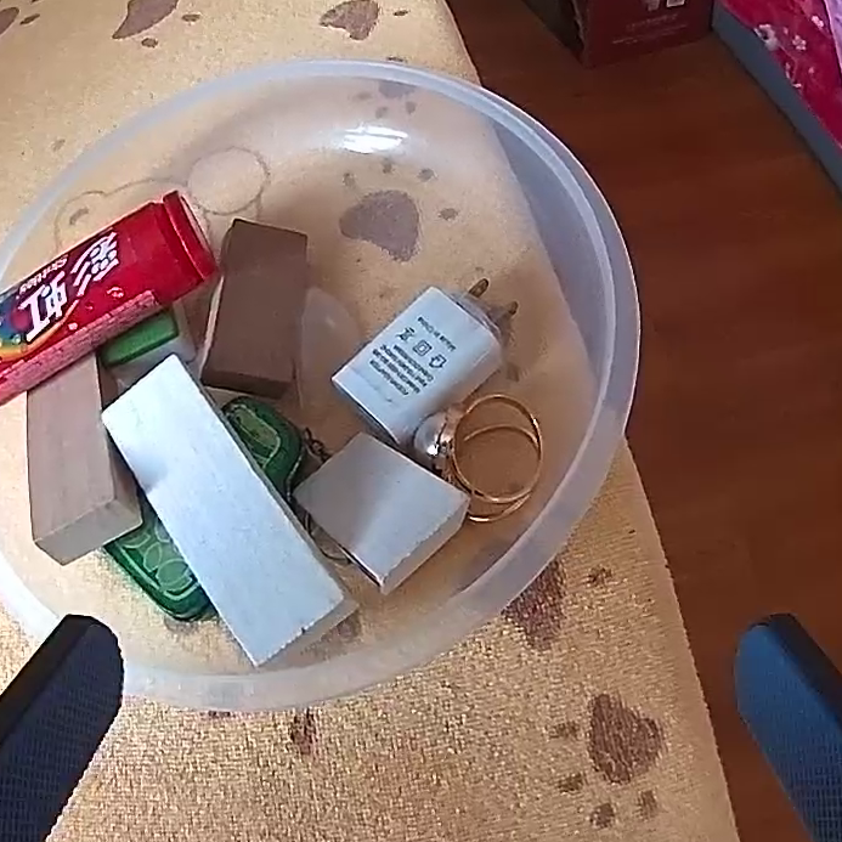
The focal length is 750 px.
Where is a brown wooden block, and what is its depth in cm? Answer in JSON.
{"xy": [249, 345], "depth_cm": 22.4}
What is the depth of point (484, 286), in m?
0.247
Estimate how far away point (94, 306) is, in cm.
21.2
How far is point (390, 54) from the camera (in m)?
0.308
